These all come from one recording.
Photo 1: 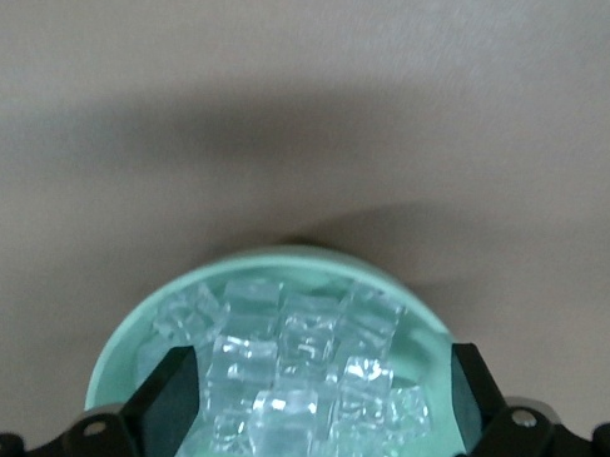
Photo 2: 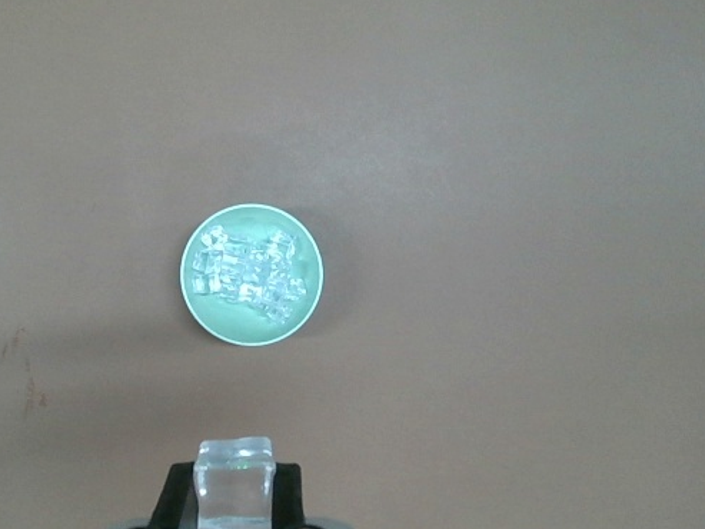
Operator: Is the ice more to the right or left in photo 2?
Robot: Left
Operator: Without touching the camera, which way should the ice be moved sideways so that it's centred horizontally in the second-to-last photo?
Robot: Left
